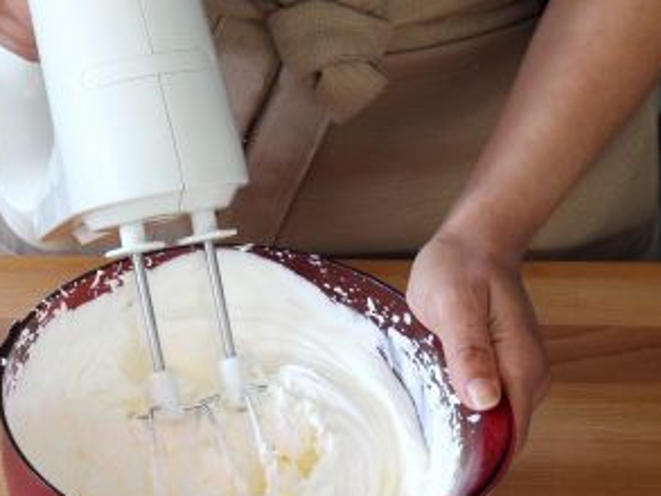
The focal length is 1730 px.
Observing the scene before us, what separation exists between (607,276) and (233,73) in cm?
29

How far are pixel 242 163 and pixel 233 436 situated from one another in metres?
0.17

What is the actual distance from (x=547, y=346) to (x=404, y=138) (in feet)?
0.67

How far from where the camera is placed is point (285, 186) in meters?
1.22

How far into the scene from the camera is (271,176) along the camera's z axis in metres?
1.21

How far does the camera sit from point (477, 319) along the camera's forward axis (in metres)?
0.95

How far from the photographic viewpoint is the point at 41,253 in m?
1.25

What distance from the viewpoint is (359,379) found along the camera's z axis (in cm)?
98

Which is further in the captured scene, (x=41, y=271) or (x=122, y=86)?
(x=41, y=271)

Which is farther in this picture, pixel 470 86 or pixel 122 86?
pixel 470 86

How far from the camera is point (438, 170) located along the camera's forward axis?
49.5 inches

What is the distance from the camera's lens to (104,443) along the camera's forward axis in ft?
3.07

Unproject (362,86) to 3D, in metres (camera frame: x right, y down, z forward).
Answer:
(0.02, -0.11, 1.14)

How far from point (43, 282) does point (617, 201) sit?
0.43 metres

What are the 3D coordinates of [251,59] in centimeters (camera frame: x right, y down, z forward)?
(-5, -13, 117)

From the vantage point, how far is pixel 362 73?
114cm

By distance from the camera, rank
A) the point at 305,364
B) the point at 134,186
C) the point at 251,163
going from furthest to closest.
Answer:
the point at 251,163 → the point at 305,364 → the point at 134,186

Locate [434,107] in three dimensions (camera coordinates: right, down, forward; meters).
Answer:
(0.07, -0.10, 1.23)

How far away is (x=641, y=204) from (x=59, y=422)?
547 mm

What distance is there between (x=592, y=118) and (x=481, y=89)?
0.15 meters

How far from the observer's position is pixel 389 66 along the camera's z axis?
1173mm

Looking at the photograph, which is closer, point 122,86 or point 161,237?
point 122,86

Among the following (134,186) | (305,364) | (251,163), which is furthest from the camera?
(251,163)
